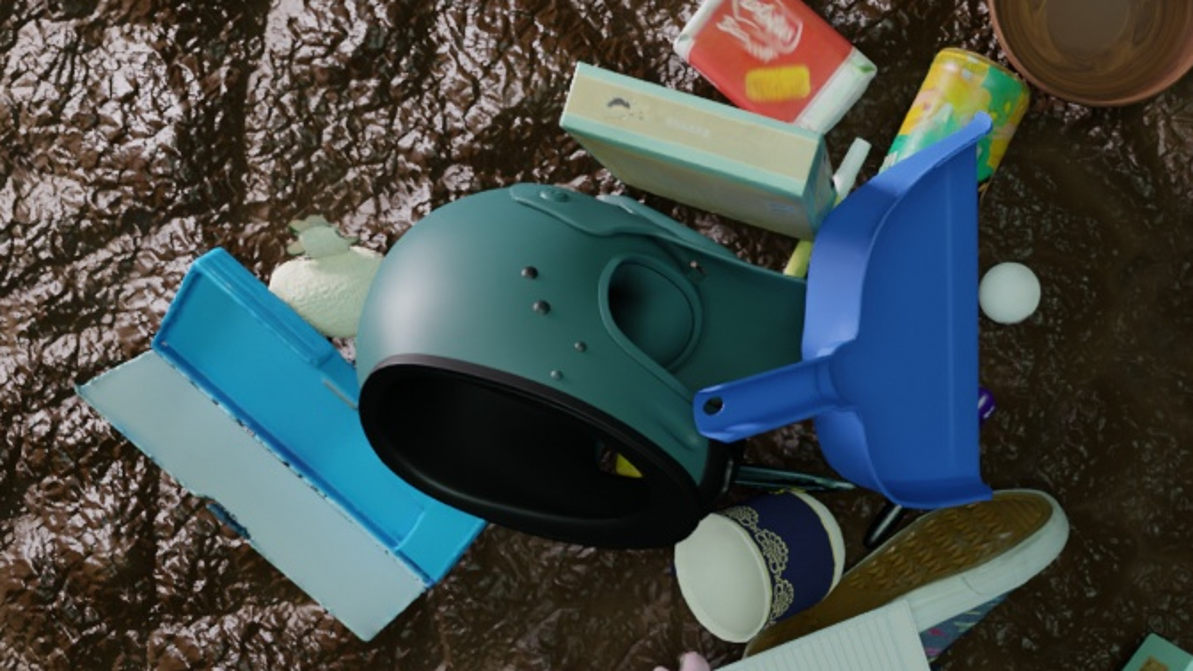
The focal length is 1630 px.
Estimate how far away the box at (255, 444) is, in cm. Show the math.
Endpoints: (158, 329), (440, 580)
Physical span ≈ 23.9 cm
Span in the image = √((440 - 158)² + (580 - 329)²) = 378 px
Depth = focal length × physical span / span in the image = 1630 × 23.9 / 378 = 103.1 cm
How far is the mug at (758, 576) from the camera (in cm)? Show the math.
Endpoints: (686, 604), (834, 517)
Physical span ≈ 11.3 cm
Span in the image = √((834 - 686)² + (604 - 517)²) = 172 px
Depth = focal length × physical span / span in the image = 1630 × 11.3 / 172 = 107.1 cm
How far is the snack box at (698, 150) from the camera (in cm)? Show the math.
Endpoints: (562, 112), (835, 197)
Physical span ≈ 17.2 cm
Span in the image = √((835 - 562)² + (197 - 112)²) = 286 px
Depth = focal length × physical span / span in the image = 1630 × 17.2 / 286 = 98.0 cm
